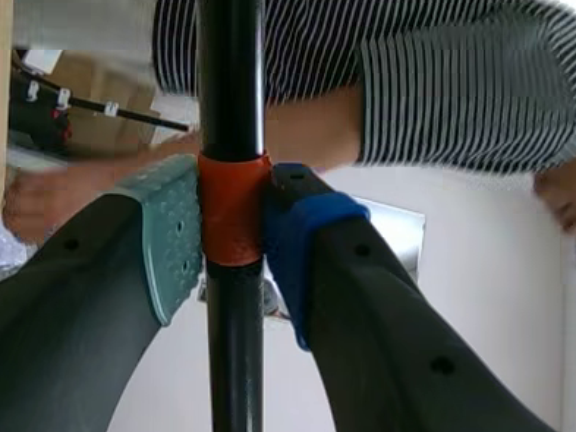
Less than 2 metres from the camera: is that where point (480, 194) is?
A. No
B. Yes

A. No

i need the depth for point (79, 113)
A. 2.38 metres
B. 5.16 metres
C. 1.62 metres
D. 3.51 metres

A. 2.38 metres

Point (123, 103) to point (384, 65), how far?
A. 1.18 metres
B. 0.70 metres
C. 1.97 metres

C. 1.97 metres

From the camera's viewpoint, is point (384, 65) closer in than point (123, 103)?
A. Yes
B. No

A. Yes

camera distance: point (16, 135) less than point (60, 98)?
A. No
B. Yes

A. No

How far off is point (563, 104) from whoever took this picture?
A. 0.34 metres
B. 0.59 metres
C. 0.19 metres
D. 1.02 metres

B. 0.59 metres

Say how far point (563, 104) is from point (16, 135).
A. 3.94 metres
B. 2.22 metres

B. 2.22 metres

